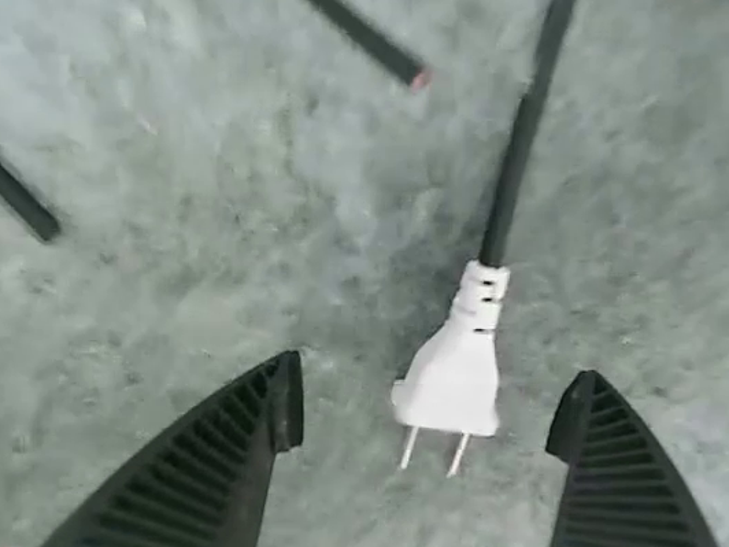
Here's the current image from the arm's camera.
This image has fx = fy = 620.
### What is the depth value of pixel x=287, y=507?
Approx. 16.8 cm.

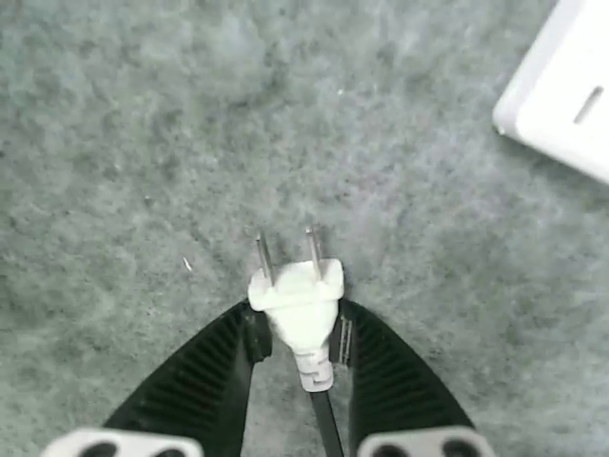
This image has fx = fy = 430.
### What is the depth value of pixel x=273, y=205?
Approx. 12.4 cm.

